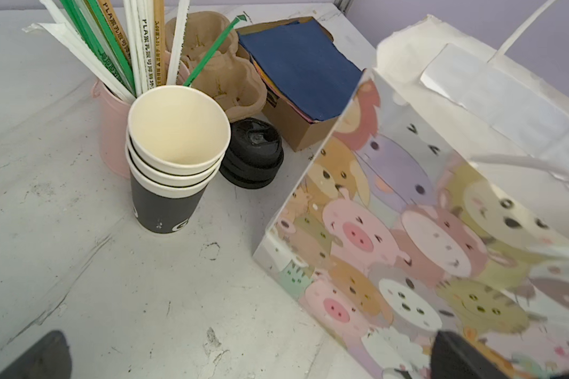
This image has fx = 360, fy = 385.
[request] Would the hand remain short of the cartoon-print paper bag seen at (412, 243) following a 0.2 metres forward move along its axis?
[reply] No
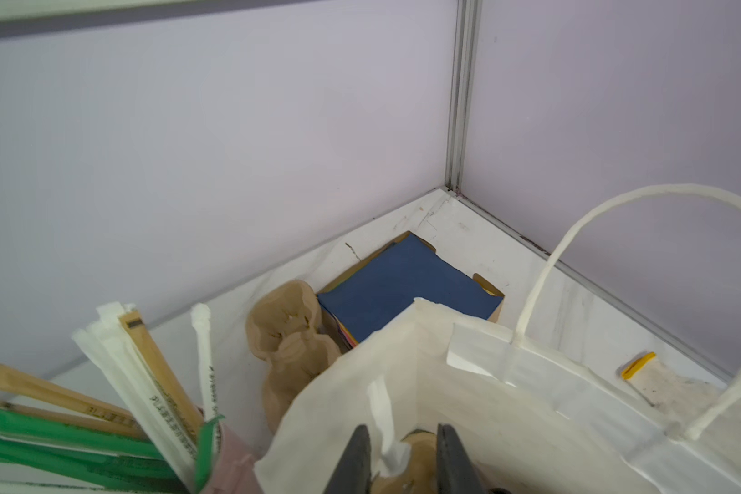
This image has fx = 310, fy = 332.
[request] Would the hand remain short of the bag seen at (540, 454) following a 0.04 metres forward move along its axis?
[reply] Yes
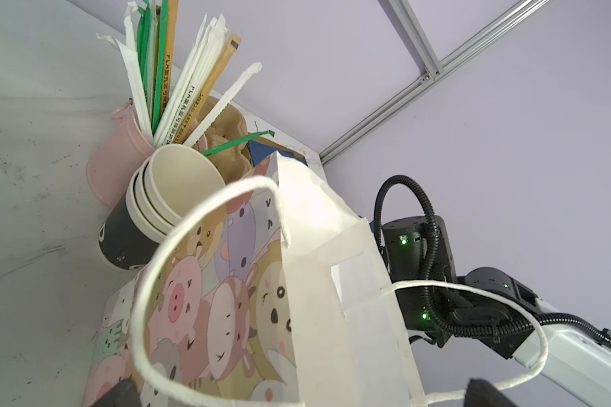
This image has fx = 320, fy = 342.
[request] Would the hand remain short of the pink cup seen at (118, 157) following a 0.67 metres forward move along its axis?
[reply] No
